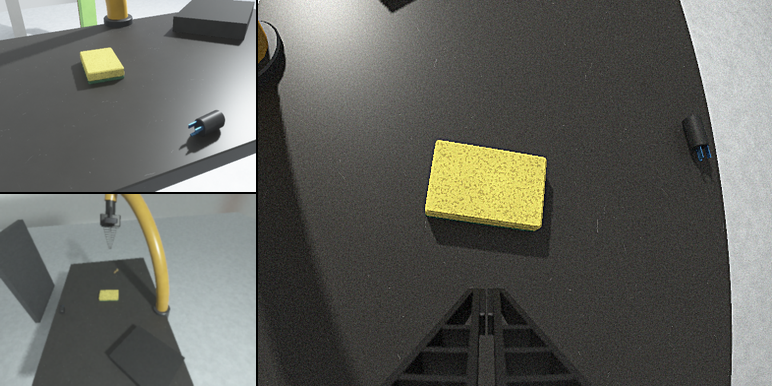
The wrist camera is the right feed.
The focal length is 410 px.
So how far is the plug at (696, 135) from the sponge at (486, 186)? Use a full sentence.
The sponge at (486, 186) lies at a distance from the plug at (696, 135) of about 0.266 metres.
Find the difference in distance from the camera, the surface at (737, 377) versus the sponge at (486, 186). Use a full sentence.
Taking the sponge at (486, 186) as the reference, the surface at (737, 377) is farther away by 1.006 metres.
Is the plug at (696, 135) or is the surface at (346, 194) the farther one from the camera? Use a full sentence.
As for the plug at (696, 135) and the surface at (346, 194), the farther away is the plug at (696, 135).
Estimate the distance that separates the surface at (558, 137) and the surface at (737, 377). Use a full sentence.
The surface at (558, 137) and the surface at (737, 377) are 1.530 metres apart.
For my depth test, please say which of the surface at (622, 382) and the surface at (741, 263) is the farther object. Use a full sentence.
When the surface at (622, 382) and the surface at (741, 263) are compared by camera distance, the farther is the surface at (741, 263).
